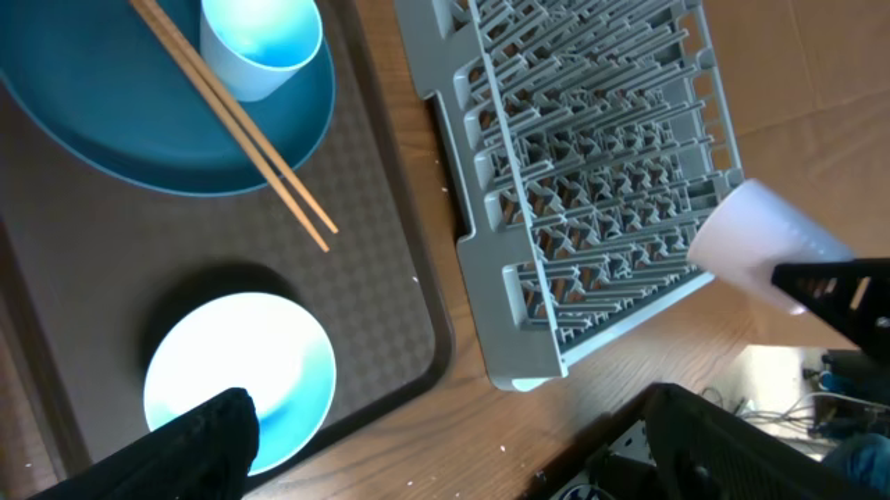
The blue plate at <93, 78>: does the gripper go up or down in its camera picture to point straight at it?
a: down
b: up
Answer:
b: up
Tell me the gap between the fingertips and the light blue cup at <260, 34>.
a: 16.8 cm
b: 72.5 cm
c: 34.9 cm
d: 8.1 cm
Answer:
c: 34.9 cm
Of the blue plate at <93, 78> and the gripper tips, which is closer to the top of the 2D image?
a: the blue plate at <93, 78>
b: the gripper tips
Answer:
a: the blue plate at <93, 78>
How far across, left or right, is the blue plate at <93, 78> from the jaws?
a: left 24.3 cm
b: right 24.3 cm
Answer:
a: left 24.3 cm
